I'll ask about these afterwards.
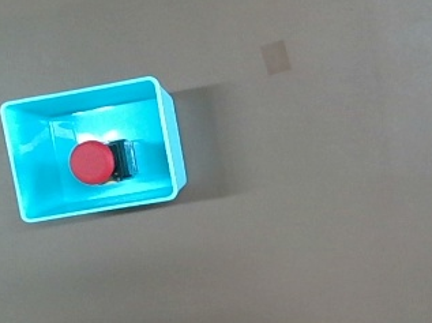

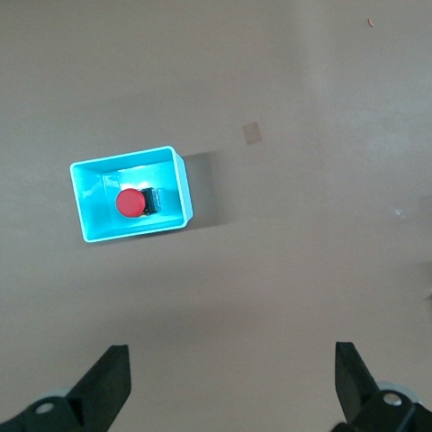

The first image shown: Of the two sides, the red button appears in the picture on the left.
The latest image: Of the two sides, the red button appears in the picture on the left.
